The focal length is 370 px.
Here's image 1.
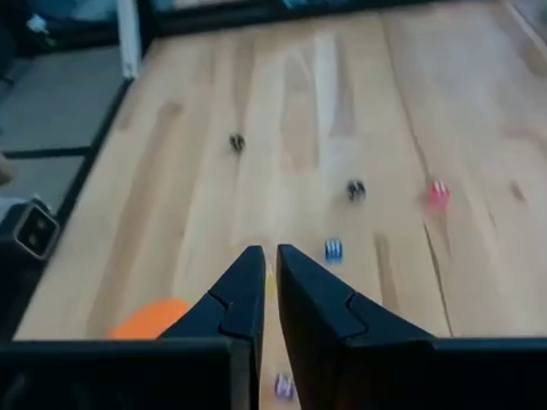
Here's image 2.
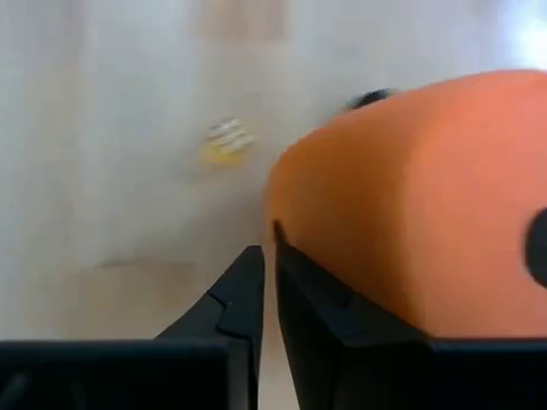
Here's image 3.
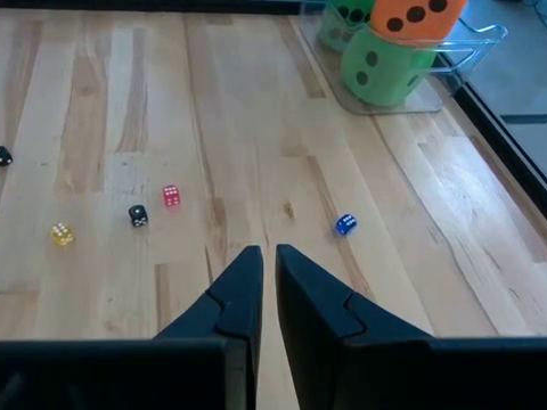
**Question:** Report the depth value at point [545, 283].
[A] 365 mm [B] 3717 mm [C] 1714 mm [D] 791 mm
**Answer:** [A] 365 mm

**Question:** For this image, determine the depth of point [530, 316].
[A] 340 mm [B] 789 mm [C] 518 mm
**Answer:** [A] 340 mm

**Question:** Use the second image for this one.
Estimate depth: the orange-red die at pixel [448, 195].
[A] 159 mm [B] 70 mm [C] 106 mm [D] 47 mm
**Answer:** [B] 70 mm

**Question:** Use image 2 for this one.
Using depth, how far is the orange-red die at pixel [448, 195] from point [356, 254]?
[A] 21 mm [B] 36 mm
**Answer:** [A] 21 mm

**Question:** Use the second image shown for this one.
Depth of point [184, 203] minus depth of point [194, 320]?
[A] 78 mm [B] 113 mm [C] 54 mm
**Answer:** [A] 78 mm

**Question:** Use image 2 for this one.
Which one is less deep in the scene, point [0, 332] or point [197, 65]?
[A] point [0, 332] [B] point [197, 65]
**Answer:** [A] point [0, 332]

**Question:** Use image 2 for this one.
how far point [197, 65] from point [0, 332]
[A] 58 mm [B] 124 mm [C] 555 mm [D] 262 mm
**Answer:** [B] 124 mm

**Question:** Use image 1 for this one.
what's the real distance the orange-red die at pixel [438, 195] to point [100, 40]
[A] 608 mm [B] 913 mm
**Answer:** [A] 608 mm

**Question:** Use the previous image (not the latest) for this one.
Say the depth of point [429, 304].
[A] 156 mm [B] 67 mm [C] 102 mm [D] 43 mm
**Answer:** [B] 67 mm

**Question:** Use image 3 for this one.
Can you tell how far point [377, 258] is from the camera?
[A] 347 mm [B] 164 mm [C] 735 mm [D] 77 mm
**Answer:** [A] 347 mm

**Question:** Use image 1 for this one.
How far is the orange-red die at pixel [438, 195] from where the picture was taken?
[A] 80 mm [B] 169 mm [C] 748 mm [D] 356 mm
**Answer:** [D] 356 mm

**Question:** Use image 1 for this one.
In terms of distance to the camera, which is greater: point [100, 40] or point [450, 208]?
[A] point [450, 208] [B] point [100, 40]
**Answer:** [B] point [100, 40]

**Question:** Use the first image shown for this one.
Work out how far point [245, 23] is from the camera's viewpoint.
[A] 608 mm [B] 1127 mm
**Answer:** [A] 608 mm

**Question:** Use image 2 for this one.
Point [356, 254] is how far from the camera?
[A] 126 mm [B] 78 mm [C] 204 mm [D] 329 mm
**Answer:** [B] 78 mm

